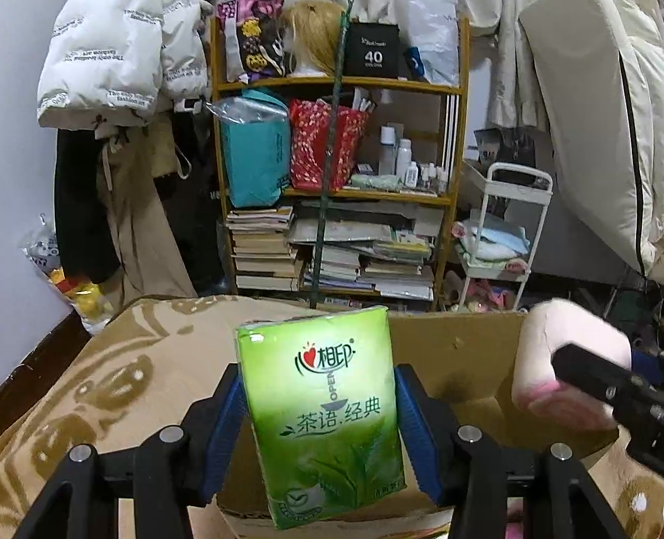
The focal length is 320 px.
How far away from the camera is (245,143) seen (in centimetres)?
78.7

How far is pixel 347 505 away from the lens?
0.092 meters

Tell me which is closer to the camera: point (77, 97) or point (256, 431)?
point (256, 431)

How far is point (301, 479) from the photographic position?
89mm

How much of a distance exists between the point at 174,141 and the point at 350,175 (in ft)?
1.825

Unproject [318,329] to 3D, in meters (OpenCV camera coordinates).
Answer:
(-0.004, 0.019, 0.101)

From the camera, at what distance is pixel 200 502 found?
0.188ft

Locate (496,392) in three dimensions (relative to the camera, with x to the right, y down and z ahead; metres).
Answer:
(0.173, 0.125, 0.290)

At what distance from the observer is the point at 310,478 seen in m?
0.090

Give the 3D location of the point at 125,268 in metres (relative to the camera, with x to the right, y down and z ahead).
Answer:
(-0.651, -0.012, 0.877)

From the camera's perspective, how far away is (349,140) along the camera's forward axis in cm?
84.3

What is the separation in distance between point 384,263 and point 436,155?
427 millimetres

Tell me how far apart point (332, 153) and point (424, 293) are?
532 millimetres

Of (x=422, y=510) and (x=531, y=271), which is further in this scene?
(x=531, y=271)

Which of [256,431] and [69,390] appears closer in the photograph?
[256,431]

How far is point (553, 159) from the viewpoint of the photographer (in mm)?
957

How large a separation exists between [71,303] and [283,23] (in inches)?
43.33

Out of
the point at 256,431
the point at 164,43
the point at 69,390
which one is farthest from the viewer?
the point at 164,43

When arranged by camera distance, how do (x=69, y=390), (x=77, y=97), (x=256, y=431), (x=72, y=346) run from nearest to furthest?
(x=256, y=431), (x=69, y=390), (x=77, y=97), (x=72, y=346)

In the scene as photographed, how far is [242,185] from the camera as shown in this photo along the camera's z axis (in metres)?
0.866

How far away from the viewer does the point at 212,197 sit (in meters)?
0.990

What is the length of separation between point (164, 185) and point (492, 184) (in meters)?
0.929

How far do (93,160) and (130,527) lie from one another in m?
0.873
